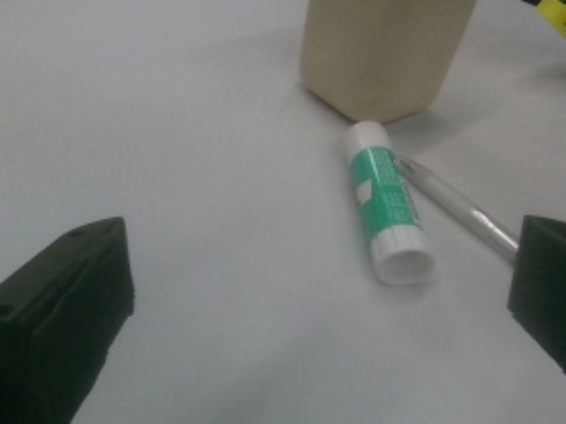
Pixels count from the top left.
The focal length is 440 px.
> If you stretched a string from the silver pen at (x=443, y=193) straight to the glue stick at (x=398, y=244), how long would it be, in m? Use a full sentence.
In the real scene, the silver pen at (x=443, y=193) and the glue stick at (x=398, y=244) are separated by 0.070 metres, point to point.
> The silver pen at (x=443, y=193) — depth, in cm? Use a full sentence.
From the viewpoint of this photo, the silver pen at (x=443, y=193) is 23.7 centimetres away.
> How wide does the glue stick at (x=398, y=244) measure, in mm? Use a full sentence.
The estimated width of the glue stick at (x=398, y=244) is 22 millimetres.
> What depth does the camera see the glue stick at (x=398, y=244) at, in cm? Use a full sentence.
The depth of the glue stick at (x=398, y=244) is 18.3 centimetres.
